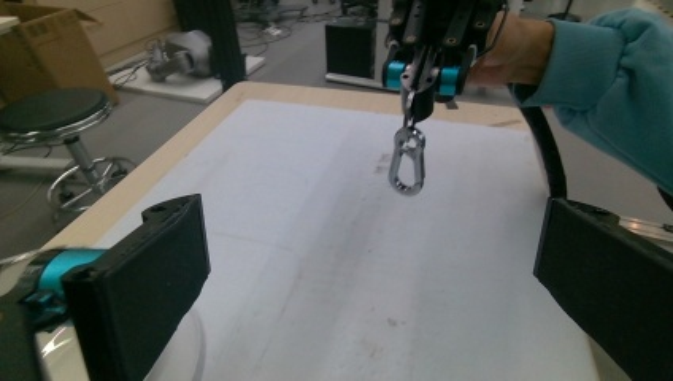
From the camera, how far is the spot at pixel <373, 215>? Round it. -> ~16 inches
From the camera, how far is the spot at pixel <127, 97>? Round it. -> ~85 inches
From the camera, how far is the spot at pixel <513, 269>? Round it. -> ~14 inches
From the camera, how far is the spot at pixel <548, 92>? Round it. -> ~12 inches
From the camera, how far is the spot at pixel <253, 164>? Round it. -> ~20 inches
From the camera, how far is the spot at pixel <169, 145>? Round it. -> ~23 inches
